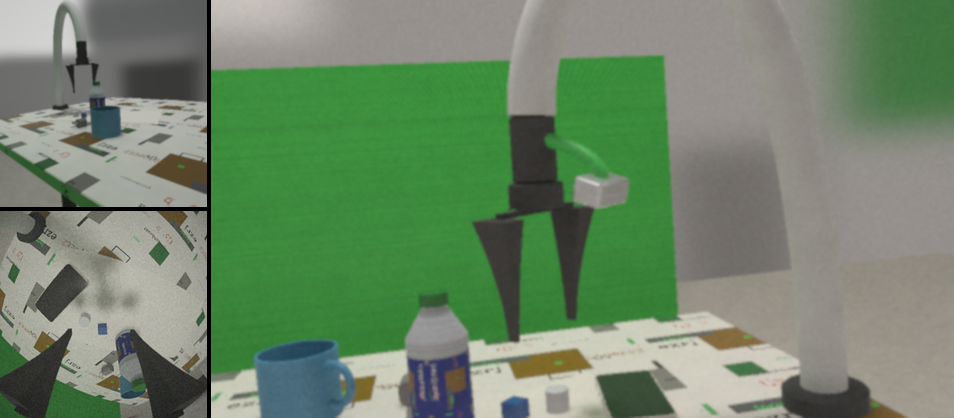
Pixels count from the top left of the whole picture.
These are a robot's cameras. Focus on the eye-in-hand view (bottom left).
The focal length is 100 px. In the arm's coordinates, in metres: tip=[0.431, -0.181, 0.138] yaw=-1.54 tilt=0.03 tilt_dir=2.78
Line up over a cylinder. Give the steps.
Cylinder: pixel (84, 319)
Spot straight below the gripper: (102, 308)
Gap right in the image: about -0.038 m
Gap up in the image: about -0.019 m
Image right, in the arm's axes = (cos(yaw), sin(yaw)) = (cos(-1.54), sin(-1.54)) = (0.031, -1.000)
Image up, in the arm's axes = (-sin(yaw), cos(yaw)) = (1.000, 0.031)
Move = gap right * image right + gap up * image up = -0.038 * (0.031, -1.000) + (-0.019) * (1.000, 0.031) = (-0.020, 0.037) m
Target = tip + move = (0.431, -0.181) + (-0.020, 0.037) = (0.411, -0.144) m
Distance to move = sqrt((-0.020)^2 + 0.037^2) = 0.042 m
Lined up before the move (within 0.02 m)? 0.042 >= 0.02, so no
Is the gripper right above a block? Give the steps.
Block: pixel (102, 328)
Spot straight below the gripper: (102, 308)
Gap right in the image: about 0.002 m
Gap up in the image: about -0.042 m
Image right, in the arm's axes = (cos(yaw), sin(yaw)) = (cos(-1.54), sin(-1.54)) = (0.031, -1.000)
Image up, in the arm's axes = (-sin(yaw), cos(yaw)) = (1.000, 0.031)
Move = gap right * image right + gap up * image up = 0.002 * (0.031, -1.000) + (-0.042) * (1.000, 0.031) = (-0.042, -0.003) m
Target = tip + move = (0.431, -0.181) + (-0.042, -0.003) = (0.389, -0.184) m
Distance to move = sqrt((-0.042)^2 + (-0.003)^2) = 0.042 m
Lined up (within 0.02 m)? 0.042 >= 0.02, so no
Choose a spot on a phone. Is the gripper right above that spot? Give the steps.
Phone: pixel (61, 292)
Spot straight below the gripper: (102, 308)
Gap right in the image: about -0.094 m
Gap up in the image: about 0.041 m
Image right, in the arm's axes = (cos(yaw), sin(yaw)) = (cos(-1.54), sin(-1.54)) = (0.031, -1.000)
Image up, in the arm's axes = (-sin(yaw), cos(yaw)) = (1.000, 0.031)
Move = gap right * image right + gap up * image up = -0.094 * (0.031, -1.000) + 0.041 * (1.000, 0.031) = (0.038, 0.095) m
Target = tip + move = (0.431, -0.181) + (0.038, 0.095) = (0.469, -0.086) m
Distance to move = sqrt(0.038^2 + 0.095^2) = 0.102 m
Lined up (within 0.02 m)? 0.102 >= 0.02, so no
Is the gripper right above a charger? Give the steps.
Charger: pixel (107, 369)
Spot straight below the gripper: (102, 308)
Gap right in the image: about 0.019 m
Gap up in the image: about -0.189 m
Image right, in the arm's axes = (cos(yaw), sin(yaw)) = (cos(-1.54), sin(-1.54)) = (0.031, -1.000)
Image up, in the arm's axes = (-sin(yaw), cos(yaw)) = (1.000, 0.031)
Move = gap right * image right + gap up * image up = 0.019 * (0.031, -1.000) + (-0.189) * (1.000, 0.031) = (-0.188, -0.025) m
Target = tip + move = (0.431, -0.181) + (-0.188, -0.025) = (0.243, -0.206) m
Distance to move = sqrt((-0.188)^2 + (-0.025)^2) = 0.190 m
Lined up (within 0.02 m)? 0.190 >= 0.02, so no
